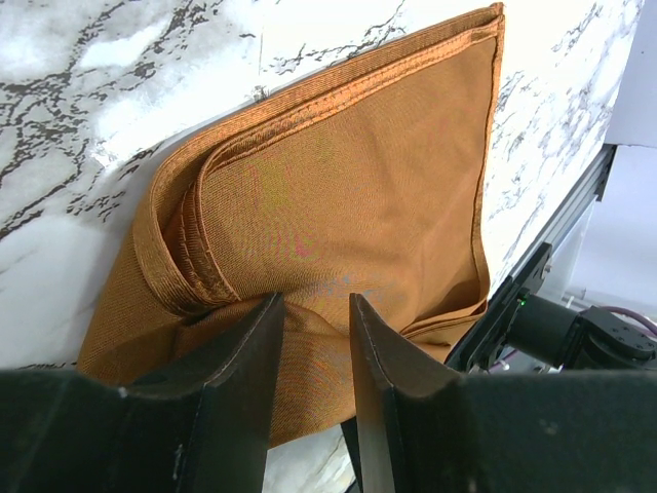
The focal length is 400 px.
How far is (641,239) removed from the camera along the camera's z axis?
0.595 meters

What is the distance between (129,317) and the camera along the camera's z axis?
0.108 m

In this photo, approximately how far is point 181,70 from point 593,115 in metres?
0.476

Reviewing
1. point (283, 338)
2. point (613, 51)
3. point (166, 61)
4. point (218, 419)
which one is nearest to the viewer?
point (218, 419)

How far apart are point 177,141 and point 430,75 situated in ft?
0.390

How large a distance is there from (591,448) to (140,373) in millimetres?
118

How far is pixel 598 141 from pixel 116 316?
0.576 metres

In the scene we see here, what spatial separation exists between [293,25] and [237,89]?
0.026 m

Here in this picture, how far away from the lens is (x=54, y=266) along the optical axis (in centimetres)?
9.3

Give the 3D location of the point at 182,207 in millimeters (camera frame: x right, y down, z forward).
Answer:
(-41, -12, 110)

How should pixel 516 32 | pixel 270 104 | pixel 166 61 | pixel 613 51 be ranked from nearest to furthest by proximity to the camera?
pixel 166 61
pixel 270 104
pixel 516 32
pixel 613 51

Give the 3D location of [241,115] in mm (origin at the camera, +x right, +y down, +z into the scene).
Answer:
(-25, -38, 112)

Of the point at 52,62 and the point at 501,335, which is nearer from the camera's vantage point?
the point at 52,62

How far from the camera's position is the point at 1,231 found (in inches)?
3.25

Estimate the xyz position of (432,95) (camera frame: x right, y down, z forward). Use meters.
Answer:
(0.046, -0.070, 0.180)

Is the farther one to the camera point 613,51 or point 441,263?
point 613,51

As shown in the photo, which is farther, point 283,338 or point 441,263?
point 441,263

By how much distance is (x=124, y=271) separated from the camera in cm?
10.3

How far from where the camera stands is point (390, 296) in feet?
0.700

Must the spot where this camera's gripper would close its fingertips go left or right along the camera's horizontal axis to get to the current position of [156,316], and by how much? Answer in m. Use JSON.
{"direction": "left", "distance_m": 0.043}

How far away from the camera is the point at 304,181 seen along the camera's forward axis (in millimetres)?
140

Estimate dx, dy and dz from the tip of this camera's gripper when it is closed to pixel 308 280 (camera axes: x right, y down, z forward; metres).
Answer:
(-0.003, -0.007, 0.010)

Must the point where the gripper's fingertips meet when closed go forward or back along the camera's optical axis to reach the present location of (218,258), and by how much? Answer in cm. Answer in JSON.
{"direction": "back", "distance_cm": 2.6}

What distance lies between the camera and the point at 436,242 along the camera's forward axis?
24.0cm

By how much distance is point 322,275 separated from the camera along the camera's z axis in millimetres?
164

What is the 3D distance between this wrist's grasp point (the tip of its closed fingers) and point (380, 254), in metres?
0.055

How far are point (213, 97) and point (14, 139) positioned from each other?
0.046 meters
